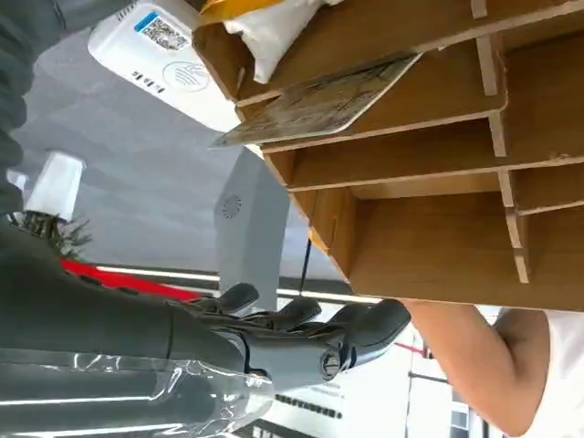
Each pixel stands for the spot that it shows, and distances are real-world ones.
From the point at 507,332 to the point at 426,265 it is 59.5cm.
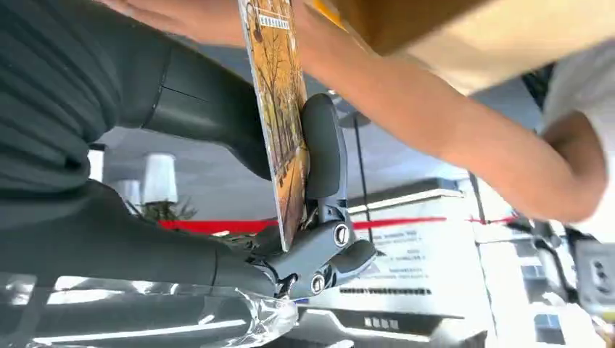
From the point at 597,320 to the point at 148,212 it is 314.7cm.
